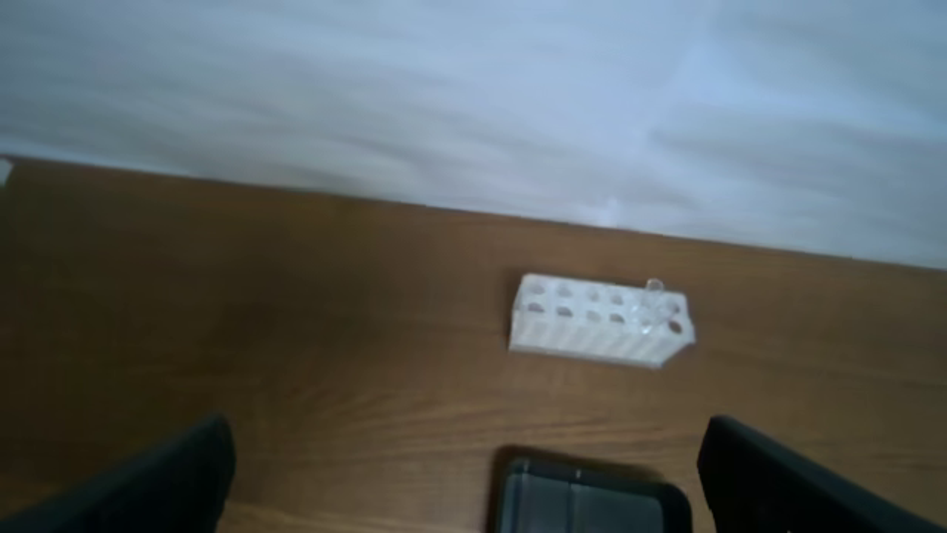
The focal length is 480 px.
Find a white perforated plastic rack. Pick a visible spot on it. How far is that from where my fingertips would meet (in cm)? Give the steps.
Where the fingertips would meet: pixel (465, 444), depth ≈ 9.7 cm
White perforated plastic rack: pixel (580, 319), depth ≈ 49.5 cm
Forward = object depth − fingertip depth = 49.5 − 9.7 = 39.8 cm
Right of the fingertips ≈ 12.0 cm
Down from the fingertips ≈ 1.7 cm
Distance = √(forward² + right² + down²) = √(39.8² + 12.0² + 1.7²) = 41.6 cm
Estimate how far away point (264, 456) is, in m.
0.481
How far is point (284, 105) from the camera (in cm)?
51.9
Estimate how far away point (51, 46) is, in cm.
48.0
